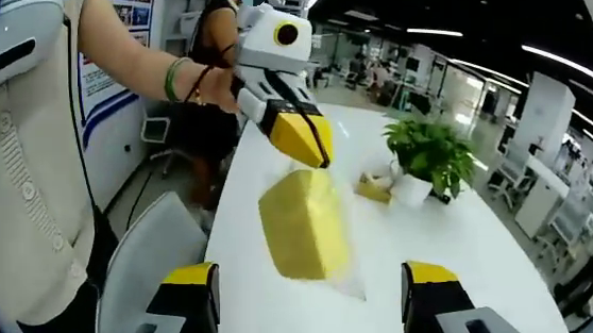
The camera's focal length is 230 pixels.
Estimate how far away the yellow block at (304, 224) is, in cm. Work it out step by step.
Physical span ≈ 8.7 cm
Endpoints: (293, 171), (316, 280)
Span in the image = √((316 − 293)² + (280 − 171)²) = 111 px
Depth = focal length × physical span ÷ span in the image = 230 × 8.7 ÷ 111 = 18.0 cm
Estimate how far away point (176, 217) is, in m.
0.436
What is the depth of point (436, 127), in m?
0.628
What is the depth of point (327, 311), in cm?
40.9
